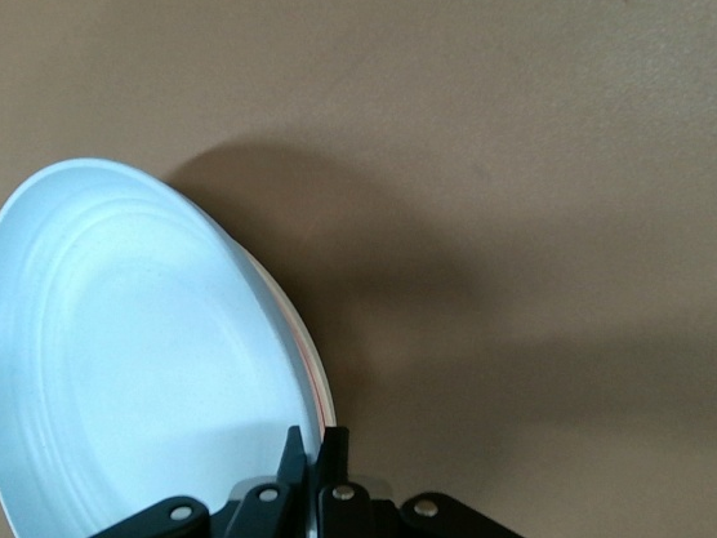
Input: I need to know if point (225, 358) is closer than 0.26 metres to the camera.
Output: yes
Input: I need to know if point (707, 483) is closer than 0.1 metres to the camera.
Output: no
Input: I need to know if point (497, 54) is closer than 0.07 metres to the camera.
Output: no
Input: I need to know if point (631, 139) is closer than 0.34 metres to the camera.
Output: yes
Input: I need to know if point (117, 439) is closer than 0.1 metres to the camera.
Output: no
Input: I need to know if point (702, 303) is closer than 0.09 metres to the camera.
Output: no
